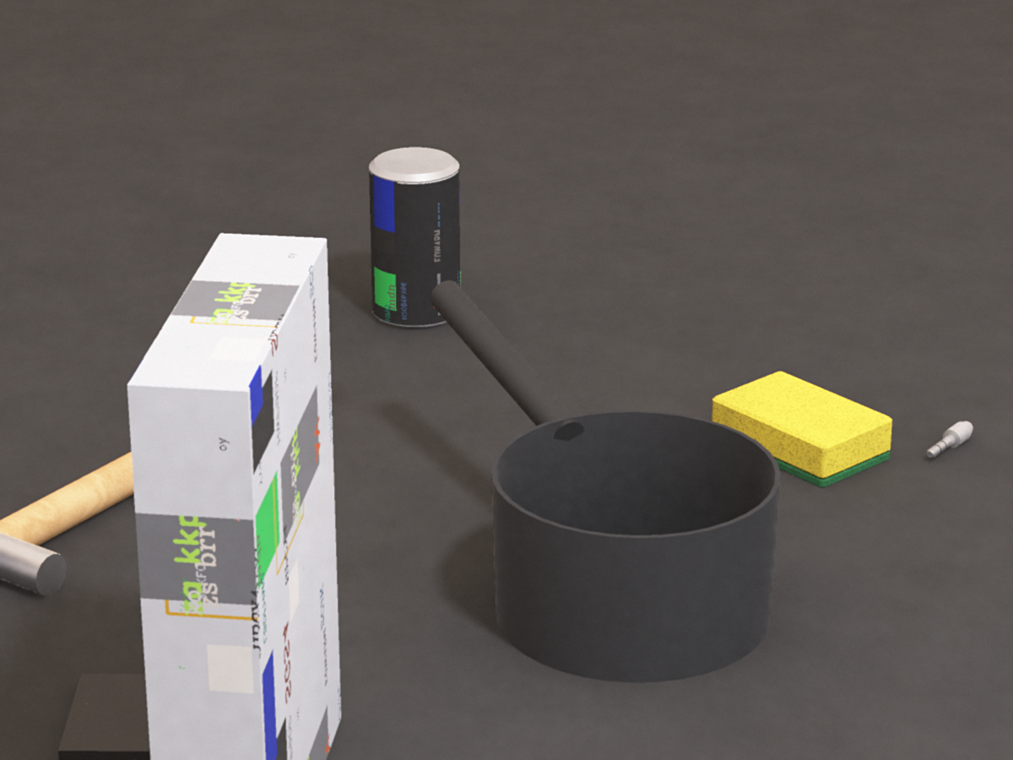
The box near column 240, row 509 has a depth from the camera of 4.4 feet.
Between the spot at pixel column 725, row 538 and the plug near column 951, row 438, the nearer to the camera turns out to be the spot at pixel column 725, row 538.
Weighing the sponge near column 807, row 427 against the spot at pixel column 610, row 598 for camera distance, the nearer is the spot at pixel column 610, row 598.
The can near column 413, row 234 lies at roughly 6.8 feet from the camera.
